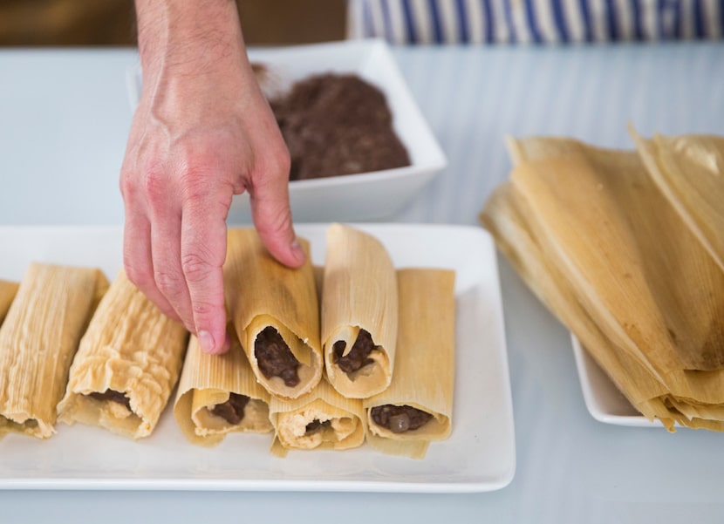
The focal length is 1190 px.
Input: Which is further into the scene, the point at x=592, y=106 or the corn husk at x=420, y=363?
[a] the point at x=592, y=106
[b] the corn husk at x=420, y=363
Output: a
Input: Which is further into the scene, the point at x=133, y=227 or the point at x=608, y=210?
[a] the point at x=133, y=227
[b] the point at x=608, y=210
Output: b
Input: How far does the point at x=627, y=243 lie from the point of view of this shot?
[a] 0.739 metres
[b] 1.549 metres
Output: a
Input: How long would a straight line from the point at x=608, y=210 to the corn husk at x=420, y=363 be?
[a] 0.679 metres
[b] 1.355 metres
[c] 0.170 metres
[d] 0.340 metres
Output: c
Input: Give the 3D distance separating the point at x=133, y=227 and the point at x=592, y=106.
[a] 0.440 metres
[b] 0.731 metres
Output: a
